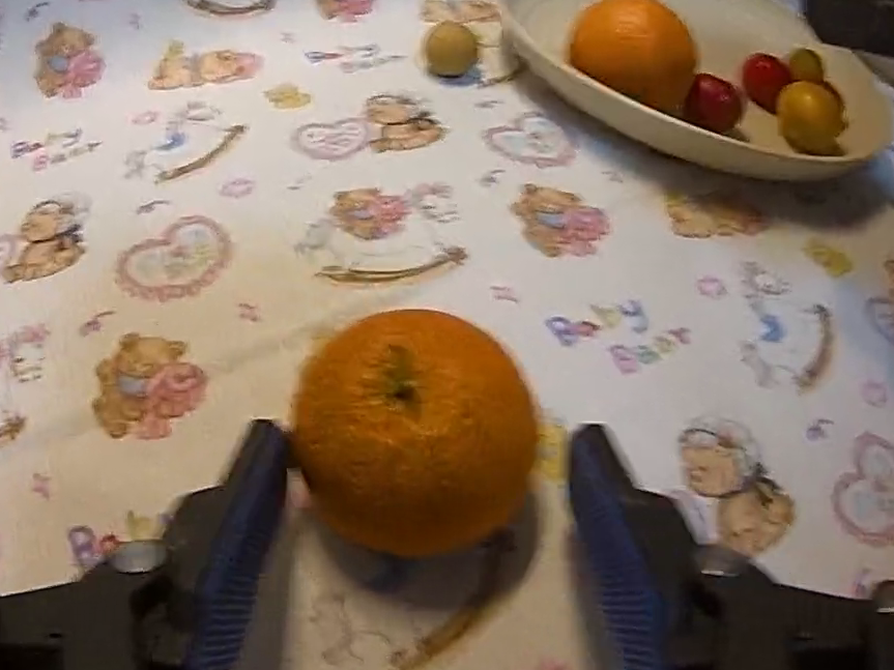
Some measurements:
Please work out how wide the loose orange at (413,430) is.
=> 4 centimeters
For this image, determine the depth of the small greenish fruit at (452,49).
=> 25 centimeters
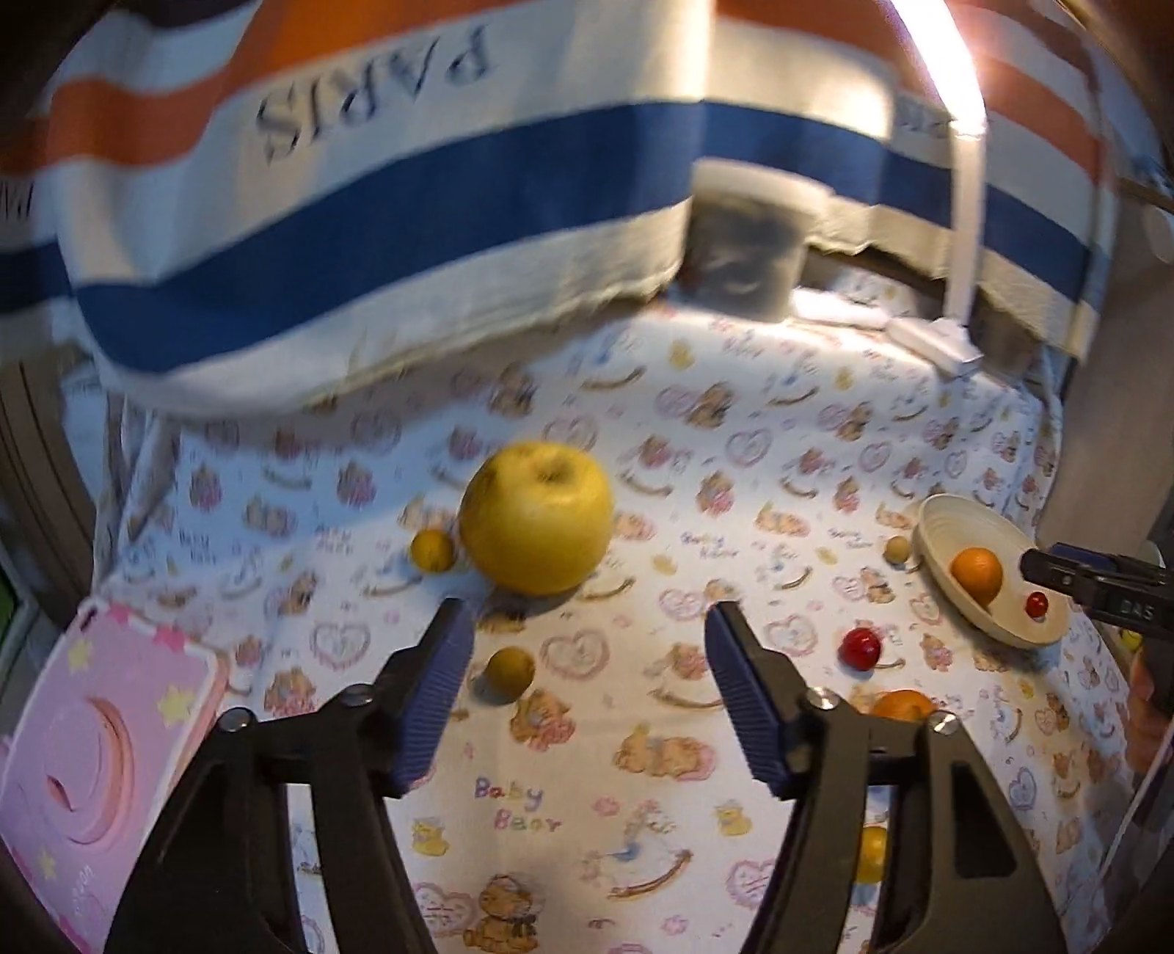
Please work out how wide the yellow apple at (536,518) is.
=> 8 centimeters
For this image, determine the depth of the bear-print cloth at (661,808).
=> 16 centimeters
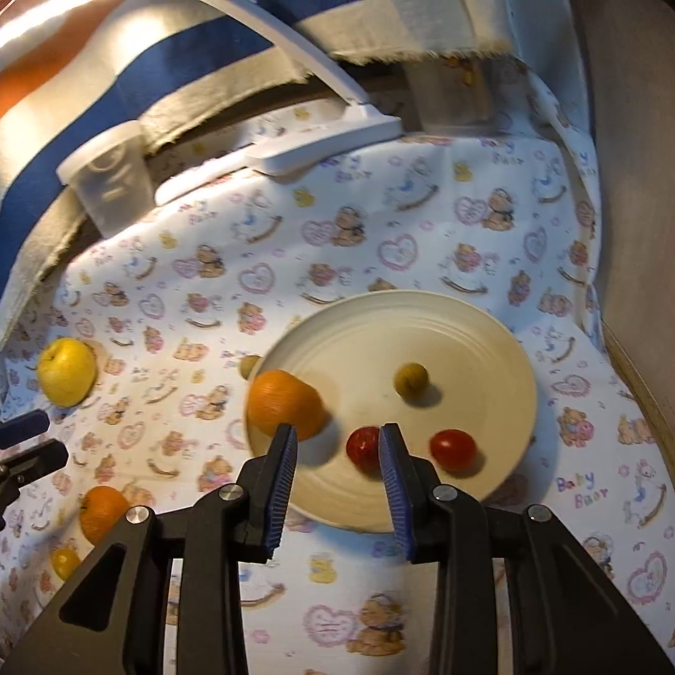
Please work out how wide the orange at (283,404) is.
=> 5 centimeters
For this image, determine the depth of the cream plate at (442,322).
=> 24 centimeters
